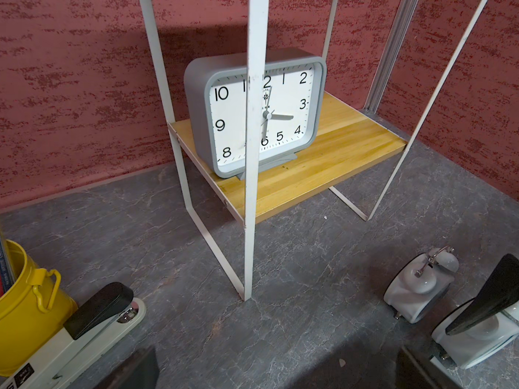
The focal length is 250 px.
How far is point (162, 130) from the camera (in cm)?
51.9
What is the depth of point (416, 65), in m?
0.734
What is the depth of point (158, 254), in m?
0.392
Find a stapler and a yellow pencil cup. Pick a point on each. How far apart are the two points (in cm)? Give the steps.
Stapler: pixel (106, 317), depth ~ 27.8 cm
Yellow pencil cup: pixel (1, 335), depth ~ 22.9 cm
Offset across the image ~ 6.5 cm
Depth offset = 27.8 - 22.9 = 4.9 cm
Distance = sqrt(offset across the image**2 + depth offset**2) = sqrt(6.5**2 + 4.9**2) = 8.1 cm
